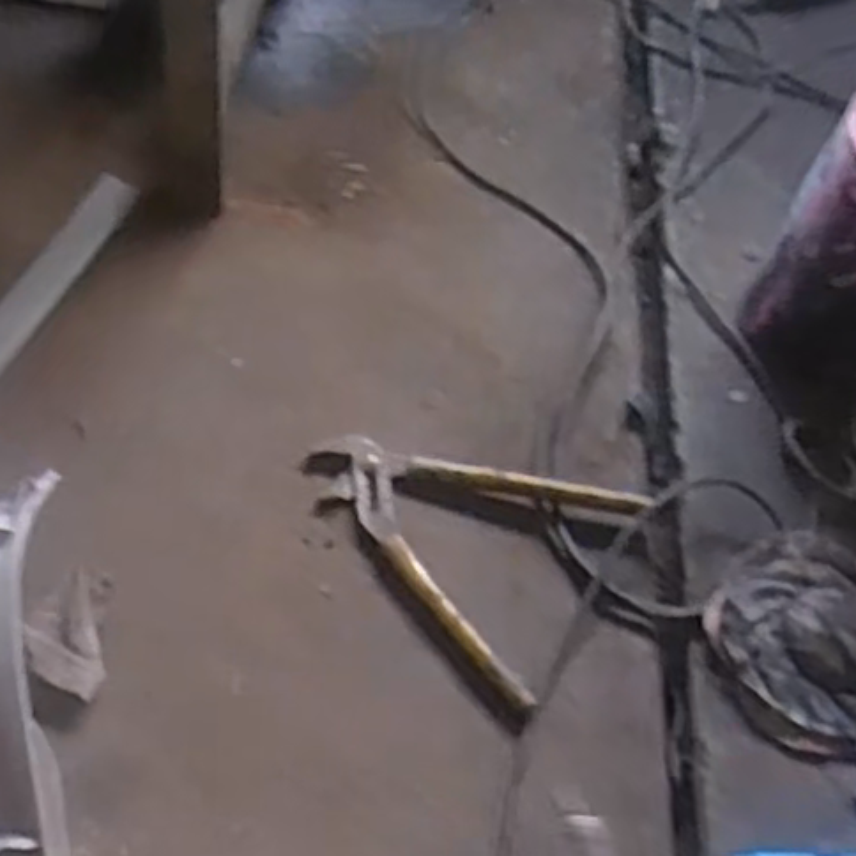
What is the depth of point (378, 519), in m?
0.82
